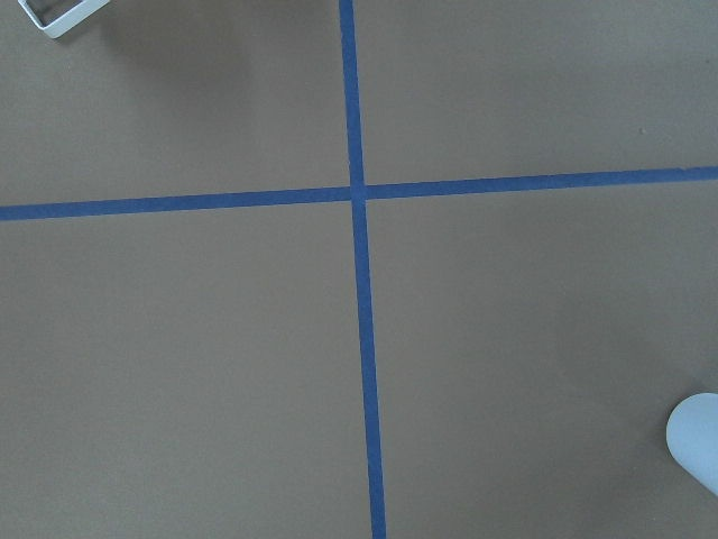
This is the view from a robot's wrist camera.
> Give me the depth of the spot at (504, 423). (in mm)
369
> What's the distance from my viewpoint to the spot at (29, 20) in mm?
359
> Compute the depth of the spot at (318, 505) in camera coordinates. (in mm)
366
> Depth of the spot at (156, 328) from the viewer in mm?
362
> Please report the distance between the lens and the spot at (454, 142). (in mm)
368
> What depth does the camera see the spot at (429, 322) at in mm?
368
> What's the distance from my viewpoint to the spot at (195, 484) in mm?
363
